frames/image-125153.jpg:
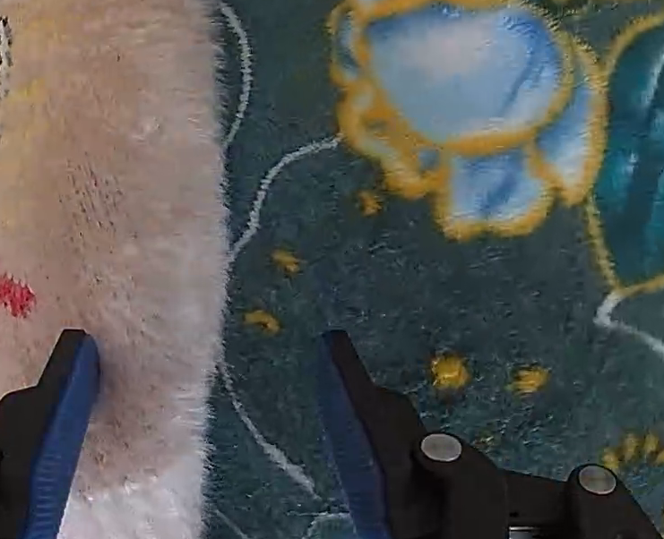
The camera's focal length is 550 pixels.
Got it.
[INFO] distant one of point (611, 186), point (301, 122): Point (301, 122)
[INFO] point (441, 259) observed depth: 5.3 inches
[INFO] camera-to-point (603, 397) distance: 4.7 inches
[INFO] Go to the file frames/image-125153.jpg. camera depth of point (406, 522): 3.0 inches
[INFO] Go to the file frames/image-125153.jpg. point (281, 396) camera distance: 5.9 inches
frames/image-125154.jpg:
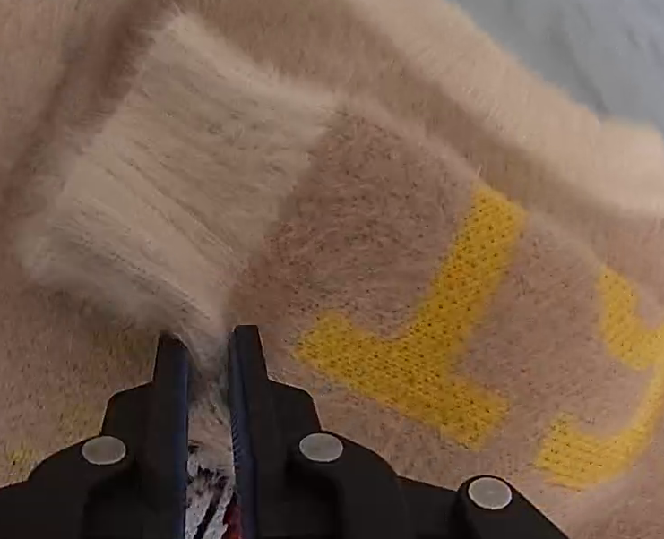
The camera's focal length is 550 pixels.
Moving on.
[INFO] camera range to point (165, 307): 4.7 inches
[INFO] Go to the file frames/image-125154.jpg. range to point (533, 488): 5.2 inches
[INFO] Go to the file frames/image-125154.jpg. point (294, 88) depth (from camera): 5.0 inches
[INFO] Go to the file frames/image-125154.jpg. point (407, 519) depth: 2.8 inches
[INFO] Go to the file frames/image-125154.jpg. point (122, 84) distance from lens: 4.8 inches
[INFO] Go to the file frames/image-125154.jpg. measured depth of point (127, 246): 4.6 inches
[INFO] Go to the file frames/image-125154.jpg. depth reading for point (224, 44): 4.9 inches
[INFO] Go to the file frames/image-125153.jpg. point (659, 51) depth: 4.5 inches
